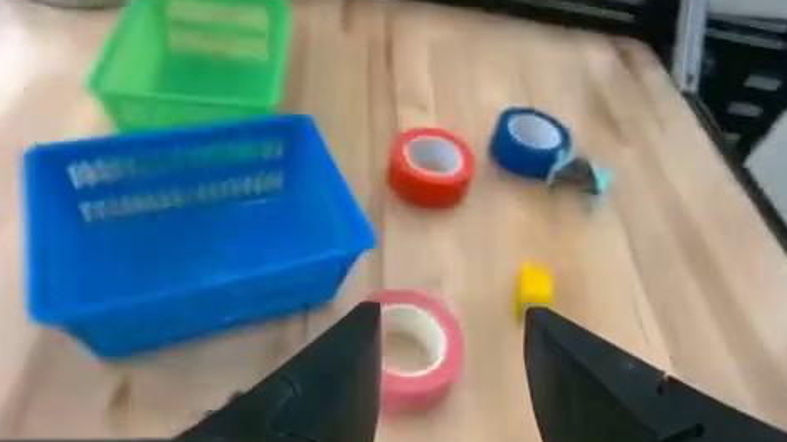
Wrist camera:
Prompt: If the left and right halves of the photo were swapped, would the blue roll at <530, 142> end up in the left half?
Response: yes

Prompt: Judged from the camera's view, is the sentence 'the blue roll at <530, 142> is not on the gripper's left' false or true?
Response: true

